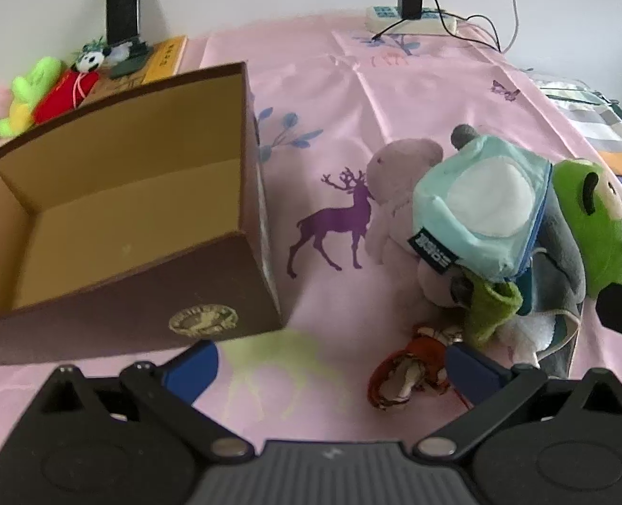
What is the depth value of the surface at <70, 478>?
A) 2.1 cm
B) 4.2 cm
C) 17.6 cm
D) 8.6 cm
B)

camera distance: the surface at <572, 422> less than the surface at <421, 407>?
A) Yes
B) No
A)

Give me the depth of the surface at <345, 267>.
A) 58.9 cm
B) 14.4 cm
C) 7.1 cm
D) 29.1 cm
D)

